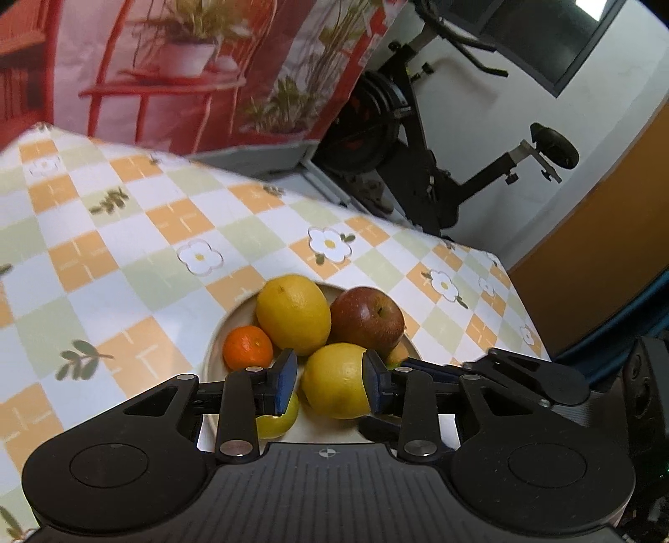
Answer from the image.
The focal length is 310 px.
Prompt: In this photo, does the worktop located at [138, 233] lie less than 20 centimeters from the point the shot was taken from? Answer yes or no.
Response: no

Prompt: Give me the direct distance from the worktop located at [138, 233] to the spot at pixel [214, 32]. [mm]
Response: Approximately 597 millimeters.

